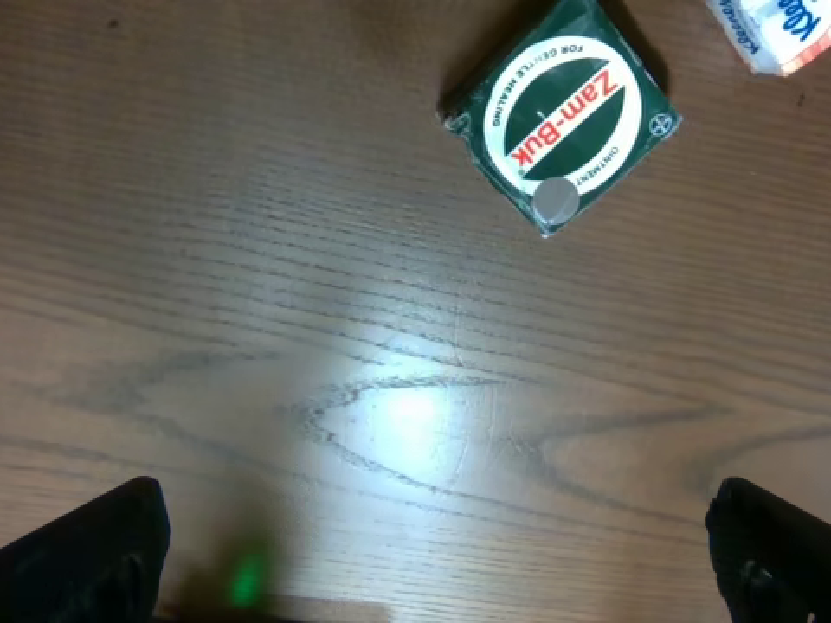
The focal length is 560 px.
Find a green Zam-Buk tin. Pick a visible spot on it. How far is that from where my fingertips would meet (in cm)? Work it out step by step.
Where the fingertips would meet: pixel (428, 511), depth ≈ 9.5 cm
Green Zam-Buk tin: pixel (561, 120), depth ≈ 19.7 cm
Forward = object depth − fingertip depth = 19.7 − 9.5 = 10.2 cm
Right of the fingertips ≈ 4.6 cm
Down from the fingertips ≈ -10.1 cm
Straight-line distance = √(forward² + right² + down²) = √(10.2² + 4.6² + (-10.1)²) = 15.1 cm
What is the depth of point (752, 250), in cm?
24.6
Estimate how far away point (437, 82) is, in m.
0.213
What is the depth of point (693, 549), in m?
0.326
